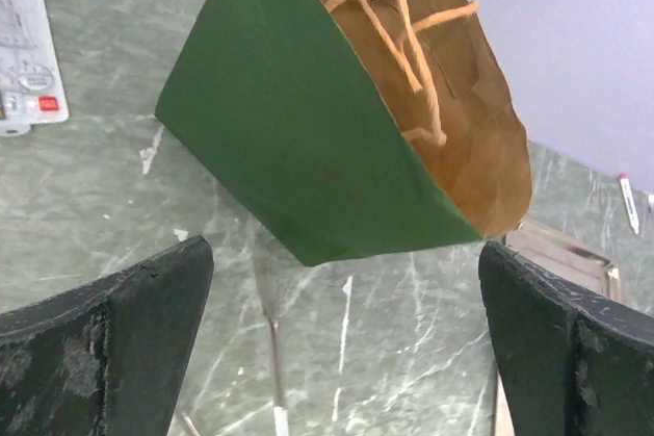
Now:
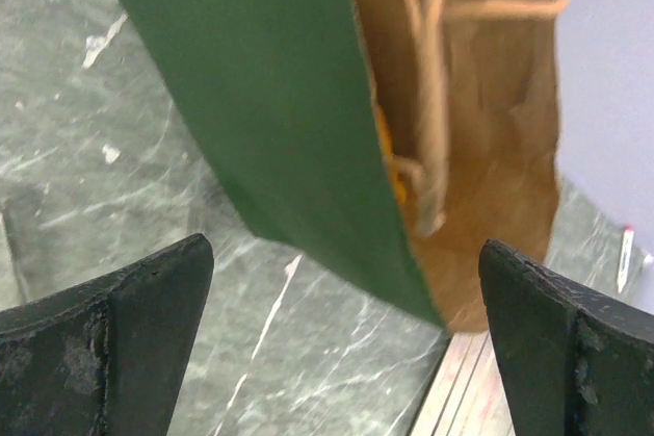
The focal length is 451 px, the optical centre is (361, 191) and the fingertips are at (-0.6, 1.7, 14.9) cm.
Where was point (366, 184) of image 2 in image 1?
[394, 158]
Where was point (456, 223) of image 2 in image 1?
[462, 184]
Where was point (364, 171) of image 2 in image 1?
[390, 147]
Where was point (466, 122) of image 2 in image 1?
[450, 112]
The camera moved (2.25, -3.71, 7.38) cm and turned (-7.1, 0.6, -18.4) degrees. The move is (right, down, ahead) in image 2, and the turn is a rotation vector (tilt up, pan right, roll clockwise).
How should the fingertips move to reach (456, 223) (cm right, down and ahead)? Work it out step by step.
Same point in image 1: (462, 184)
Lens distortion: small
With the camera's turn undone = (462, 184) rotated by (7.1, -0.6, 18.4) degrees = (464, 161)
Parallax in y = 161 − 223 = -62 px
Pixels from centre = 161 − 191 = -30 px
Depth = (focal length × move down − pixels from centre × move ahead) / parallax = (451 × (-3.71) − (-30) × 7.38) / (-62) = (-1673.21 − (-221.4)) / (-62) = -1451.81 / (-62) = 23.4 cm
Right of the camera = (x − centre x) × depth / focal length = (456 − 361) × 23.4 / 451 = 4.9 cm
Down from the camera = (y − centre y) × depth / focal length = (223 − 191) × 23.4 / 451 = 1.7 cm
From the fingertips = (right, down, depth) − fingertips = (4.9, 1.7, 23.4) − (-0.6, 1.7, 14.9) = (5.5, 0.0, 8.5) cm
If I closed now, would that point be between the fingertips? no
